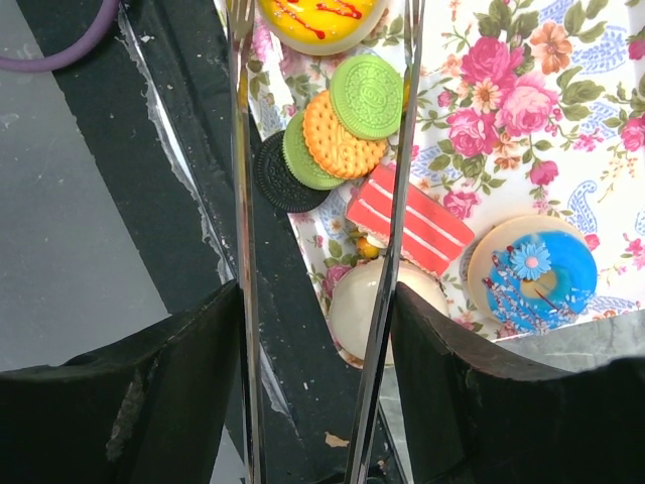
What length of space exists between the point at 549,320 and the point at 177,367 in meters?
0.21

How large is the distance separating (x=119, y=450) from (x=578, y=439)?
0.219ft

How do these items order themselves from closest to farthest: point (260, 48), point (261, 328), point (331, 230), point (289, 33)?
point (289, 33), point (260, 48), point (331, 230), point (261, 328)

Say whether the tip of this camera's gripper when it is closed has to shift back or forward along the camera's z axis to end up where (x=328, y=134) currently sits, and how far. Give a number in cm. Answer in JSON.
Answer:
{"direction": "forward", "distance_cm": 5.3}

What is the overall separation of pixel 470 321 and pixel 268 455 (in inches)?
7.28

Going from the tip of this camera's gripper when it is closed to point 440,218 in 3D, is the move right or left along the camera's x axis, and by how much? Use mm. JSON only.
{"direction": "right", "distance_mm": 66}

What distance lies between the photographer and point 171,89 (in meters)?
0.23

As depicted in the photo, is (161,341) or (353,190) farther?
(353,190)

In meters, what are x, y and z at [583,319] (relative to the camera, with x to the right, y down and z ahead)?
(0.155, 0.048, 0.240)

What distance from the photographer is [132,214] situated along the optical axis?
0.26 metres

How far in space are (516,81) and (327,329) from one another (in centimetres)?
19.0

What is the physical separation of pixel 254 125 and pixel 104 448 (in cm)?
19.9

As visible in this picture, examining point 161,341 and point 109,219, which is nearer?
point 161,341

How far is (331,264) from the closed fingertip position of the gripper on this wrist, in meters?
0.11

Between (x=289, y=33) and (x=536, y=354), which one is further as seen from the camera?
(x=536, y=354)

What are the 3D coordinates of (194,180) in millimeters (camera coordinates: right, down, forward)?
(-85, -37, 246)

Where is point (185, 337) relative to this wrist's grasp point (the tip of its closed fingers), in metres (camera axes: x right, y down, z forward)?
(-0.028, 0.004, -0.058)

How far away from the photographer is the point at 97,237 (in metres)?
0.26

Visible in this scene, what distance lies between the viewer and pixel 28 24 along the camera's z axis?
22.5cm

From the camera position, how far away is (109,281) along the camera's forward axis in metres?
0.27

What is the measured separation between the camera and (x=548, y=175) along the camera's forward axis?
0.750ft

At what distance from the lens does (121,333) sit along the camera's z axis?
11.10 inches

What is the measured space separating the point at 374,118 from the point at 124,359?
0.549 ft

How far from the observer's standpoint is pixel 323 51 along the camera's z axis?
0.20 m

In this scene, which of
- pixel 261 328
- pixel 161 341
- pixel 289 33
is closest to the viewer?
pixel 161 341

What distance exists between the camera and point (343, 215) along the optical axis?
0.24 m

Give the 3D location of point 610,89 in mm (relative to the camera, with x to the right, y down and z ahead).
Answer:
(153, -82, 214)
